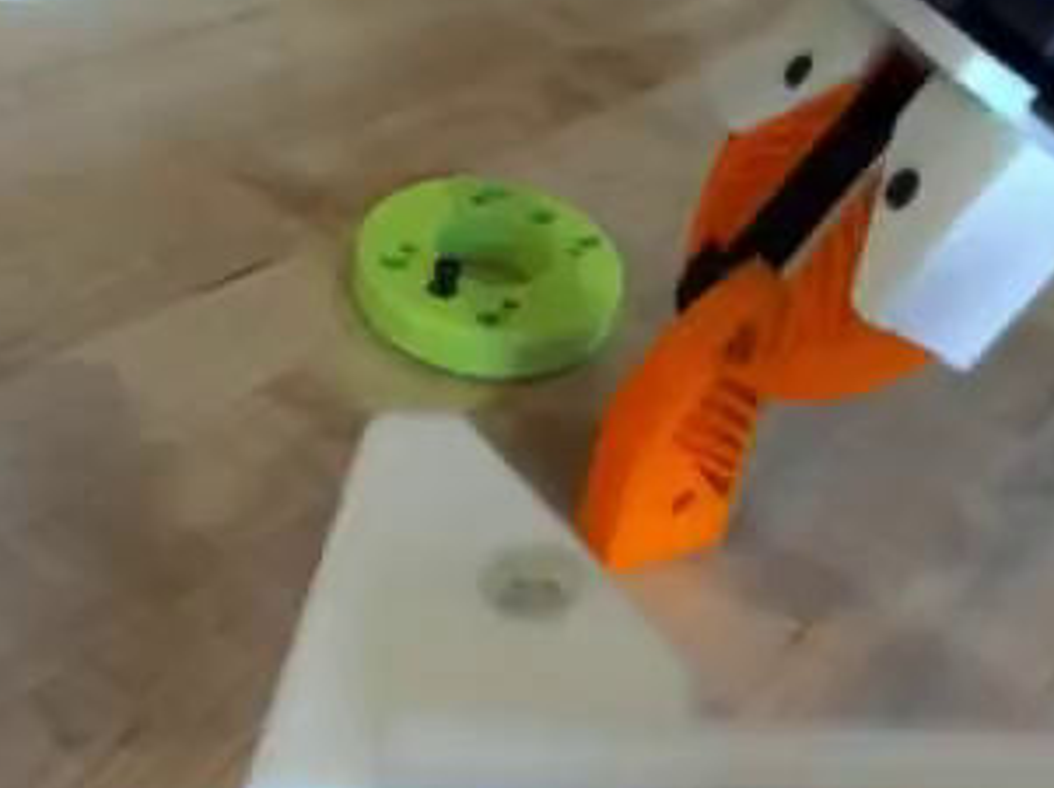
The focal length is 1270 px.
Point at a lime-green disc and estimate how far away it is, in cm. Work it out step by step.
Pixel: (484, 271)
Edges: (355, 278), (621, 278)
Span in pixels = 621 − 355 = 266 px
Physical span ≈ 8.8 cm
Distance from the camera = focal length × physical span ÷ span in pixels = 1270 × 8.8 ÷ 266 = 42.0 cm
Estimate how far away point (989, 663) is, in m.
0.369
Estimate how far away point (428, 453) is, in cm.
12.6
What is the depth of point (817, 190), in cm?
33.7
